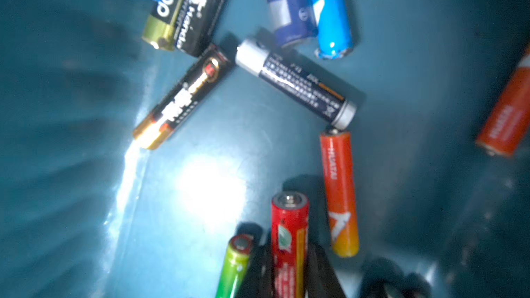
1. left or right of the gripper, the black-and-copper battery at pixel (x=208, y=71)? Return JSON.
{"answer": "left"}
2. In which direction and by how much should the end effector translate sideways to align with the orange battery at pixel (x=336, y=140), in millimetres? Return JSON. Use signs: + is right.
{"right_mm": 15}
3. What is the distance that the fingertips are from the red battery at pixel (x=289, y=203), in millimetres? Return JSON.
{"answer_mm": 32}
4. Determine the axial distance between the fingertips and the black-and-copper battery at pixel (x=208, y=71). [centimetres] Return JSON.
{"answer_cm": 1.5}
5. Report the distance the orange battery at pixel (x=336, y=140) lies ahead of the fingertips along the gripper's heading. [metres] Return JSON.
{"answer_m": 0.007}
